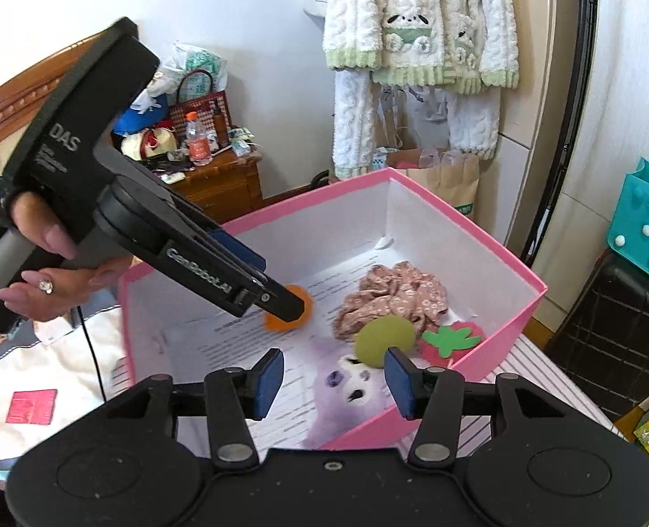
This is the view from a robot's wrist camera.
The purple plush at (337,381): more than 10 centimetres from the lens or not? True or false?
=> true
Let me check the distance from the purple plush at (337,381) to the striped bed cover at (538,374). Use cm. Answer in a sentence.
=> The distance of the purple plush at (337,381) from the striped bed cover at (538,374) is about 20.4 centimetres.
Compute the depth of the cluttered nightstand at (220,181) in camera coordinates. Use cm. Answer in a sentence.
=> The z-distance from the camera to the cluttered nightstand at (220,181) is 98.6 centimetres.
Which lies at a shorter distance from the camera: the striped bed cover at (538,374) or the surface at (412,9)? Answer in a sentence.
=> Of the surface at (412,9) and the striped bed cover at (538,374), the one nearer the lens is the striped bed cover at (538,374).
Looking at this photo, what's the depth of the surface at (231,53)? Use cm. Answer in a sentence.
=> From the look of it, the surface at (231,53) is 106.1 centimetres from the camera.
